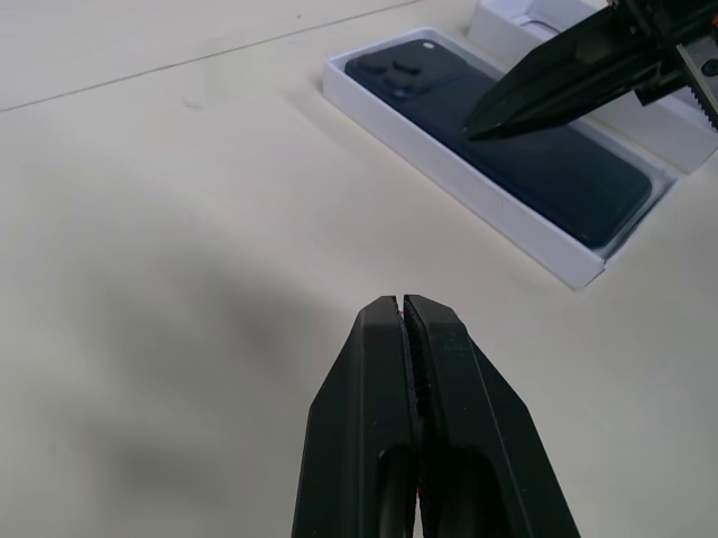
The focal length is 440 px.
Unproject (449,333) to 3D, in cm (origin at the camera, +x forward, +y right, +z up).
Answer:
(7.4, 1.5, -1.1)

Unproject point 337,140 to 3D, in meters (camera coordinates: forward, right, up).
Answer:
(0.240, -0.012, 0.071)

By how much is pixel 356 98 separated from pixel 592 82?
0.12 metres

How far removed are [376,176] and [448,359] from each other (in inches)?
6.69

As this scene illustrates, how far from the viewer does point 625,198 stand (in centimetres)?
20.6

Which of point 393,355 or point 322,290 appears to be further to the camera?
point 322,290

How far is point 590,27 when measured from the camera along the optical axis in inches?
7.31

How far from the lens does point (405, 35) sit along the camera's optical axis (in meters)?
0.27

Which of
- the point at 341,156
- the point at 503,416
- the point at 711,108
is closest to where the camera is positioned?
the point at 503,416

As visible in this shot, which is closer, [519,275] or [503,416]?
[503,416]

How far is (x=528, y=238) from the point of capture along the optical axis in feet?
0.67

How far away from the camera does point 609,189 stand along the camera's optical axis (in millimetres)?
207

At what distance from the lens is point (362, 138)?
0.804ft

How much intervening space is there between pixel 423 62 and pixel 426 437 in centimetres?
24.1

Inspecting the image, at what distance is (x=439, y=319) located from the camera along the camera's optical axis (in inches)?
3.08

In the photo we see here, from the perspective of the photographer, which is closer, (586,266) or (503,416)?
(503,416)

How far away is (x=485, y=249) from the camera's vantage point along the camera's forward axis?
20.9 cm

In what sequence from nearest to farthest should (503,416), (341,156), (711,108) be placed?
(503,416)
(711,108)
(341,156)

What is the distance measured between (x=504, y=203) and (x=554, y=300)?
0.05 meters

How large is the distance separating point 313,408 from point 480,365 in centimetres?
2.7

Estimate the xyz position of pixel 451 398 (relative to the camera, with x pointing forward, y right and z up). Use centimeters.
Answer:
(6.3, 1.3, -1.8)

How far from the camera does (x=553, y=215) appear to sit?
0.19 metres
